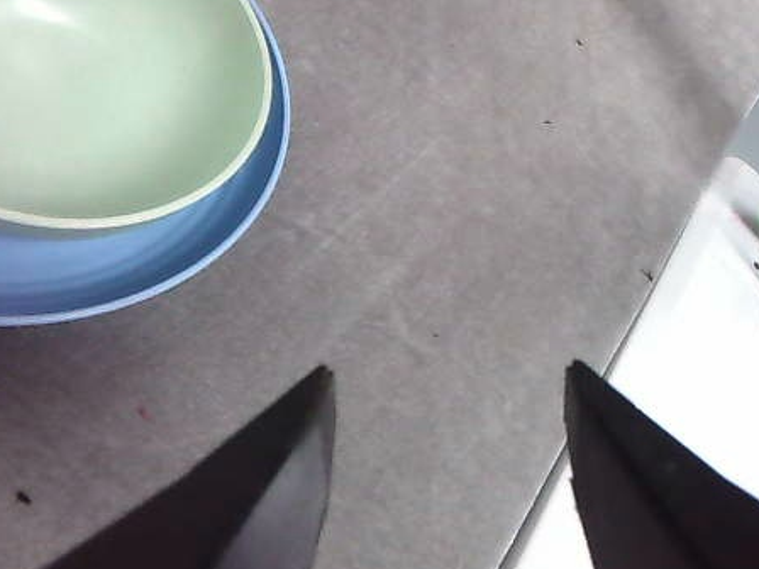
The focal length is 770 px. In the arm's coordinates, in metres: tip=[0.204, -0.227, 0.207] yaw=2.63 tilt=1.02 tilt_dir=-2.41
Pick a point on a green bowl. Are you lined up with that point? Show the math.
Green bowl: at (85, 78)
Where the gripper would land if lowered straight down: (202, 563)
Error right in the image ≈ -0.079 m
Error up in the image ≈ 0.163 m
Image right, in the arm's axes = (cos(yaw), sin(yaw)) = (cos(2.63), sin(2.63)) = (-0.872, 0.490)
Image up, in the arm's axes = (-sin(yaw), cos(yaw)) = (-0.490, -0.872)
Move = error right × image right + error up × image up = -0.079 × (-0.872, 0.490) + 0.163 × (-0.490, -0.872) = (-0.011, -0.181) m
Goal = tip + move = (0.204, -0.227) + (-0.011, -0.181) = (0.193, -0.408) m
Length of the move = √((-0.011)² + (-0.181)²) = 0.181 m
Lined up (within 0.02 m)? 0.181 ≥ 0.02, so no
